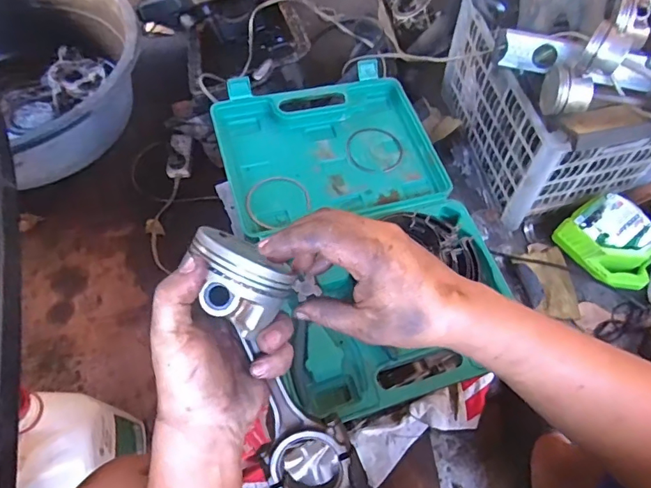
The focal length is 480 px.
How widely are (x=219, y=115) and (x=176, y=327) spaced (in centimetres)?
40.5

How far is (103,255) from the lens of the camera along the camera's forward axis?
95.8 cm

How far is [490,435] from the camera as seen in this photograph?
0.754 metres

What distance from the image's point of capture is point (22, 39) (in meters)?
1.333

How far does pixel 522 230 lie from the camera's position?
0.938m

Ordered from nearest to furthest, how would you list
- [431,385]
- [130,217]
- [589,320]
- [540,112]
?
[431,385]
[540,112]
[589,320]
[130,217]

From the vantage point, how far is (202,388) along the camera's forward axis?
306 millimetres

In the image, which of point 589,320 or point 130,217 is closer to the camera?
point 589,320

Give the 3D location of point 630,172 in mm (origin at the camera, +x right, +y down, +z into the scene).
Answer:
(574, -135, 860)

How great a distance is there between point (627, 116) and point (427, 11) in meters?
0.548

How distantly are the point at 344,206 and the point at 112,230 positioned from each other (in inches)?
22.82

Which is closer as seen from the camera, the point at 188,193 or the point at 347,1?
the point at 188,193

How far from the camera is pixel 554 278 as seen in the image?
0.869 m

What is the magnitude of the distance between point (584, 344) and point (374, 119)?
0.462 metres

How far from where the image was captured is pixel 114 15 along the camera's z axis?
3.420 feet

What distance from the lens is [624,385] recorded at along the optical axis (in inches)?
11.76

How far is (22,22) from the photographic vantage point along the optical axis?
1.319 m

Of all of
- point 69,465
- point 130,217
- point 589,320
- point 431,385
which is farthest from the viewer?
point 130,217

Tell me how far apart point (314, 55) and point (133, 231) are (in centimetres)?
71.5

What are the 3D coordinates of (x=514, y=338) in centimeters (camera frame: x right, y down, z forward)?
(12.4, 6.2, 30.5)

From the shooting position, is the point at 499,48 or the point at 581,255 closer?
the point at 499,48

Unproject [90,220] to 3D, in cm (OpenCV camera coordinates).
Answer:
(-46.8, -4.8, 100.4)

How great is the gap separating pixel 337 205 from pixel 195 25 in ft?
2.644
